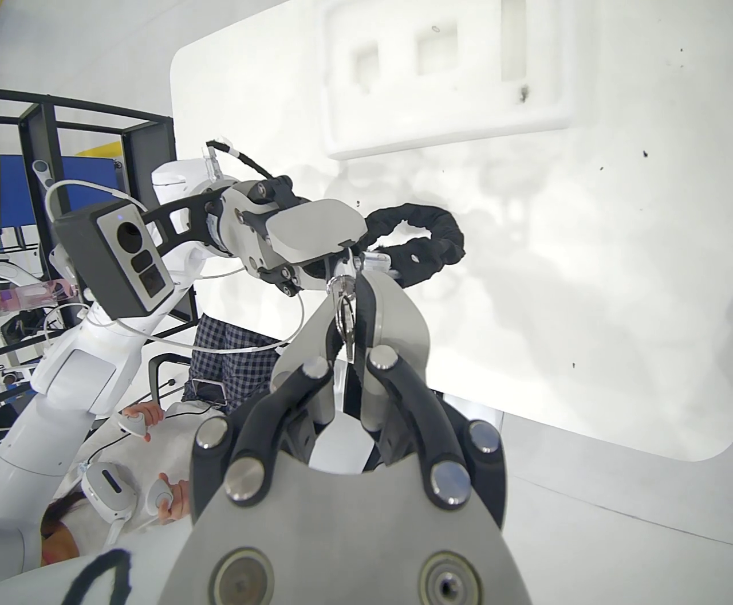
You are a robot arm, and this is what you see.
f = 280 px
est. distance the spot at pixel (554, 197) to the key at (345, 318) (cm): 33.9
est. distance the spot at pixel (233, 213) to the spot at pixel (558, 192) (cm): 35.5
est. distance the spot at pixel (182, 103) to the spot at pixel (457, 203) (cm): 61.8
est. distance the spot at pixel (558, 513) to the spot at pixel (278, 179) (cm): 153.4
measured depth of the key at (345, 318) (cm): 10.9
